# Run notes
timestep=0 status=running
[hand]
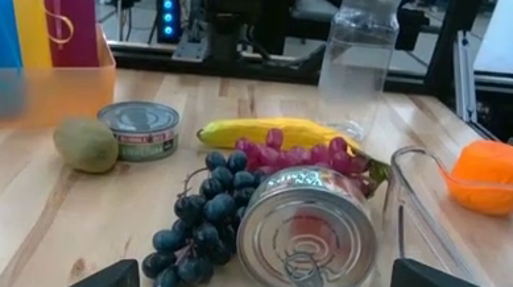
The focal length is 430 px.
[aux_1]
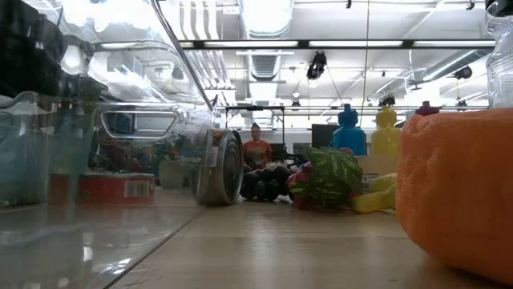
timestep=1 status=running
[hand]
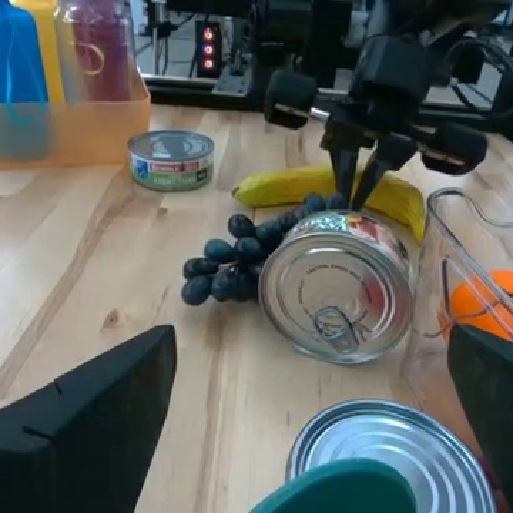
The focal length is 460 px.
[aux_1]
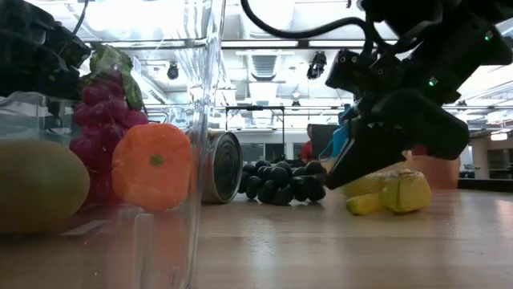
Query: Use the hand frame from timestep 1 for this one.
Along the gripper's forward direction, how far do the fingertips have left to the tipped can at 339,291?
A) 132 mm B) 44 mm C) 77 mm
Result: A) 132 mm
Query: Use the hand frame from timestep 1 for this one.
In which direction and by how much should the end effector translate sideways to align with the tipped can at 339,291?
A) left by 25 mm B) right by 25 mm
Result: B) right by 25 mm
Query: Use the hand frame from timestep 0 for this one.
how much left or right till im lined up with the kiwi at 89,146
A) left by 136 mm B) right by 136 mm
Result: A) left by 136 mm
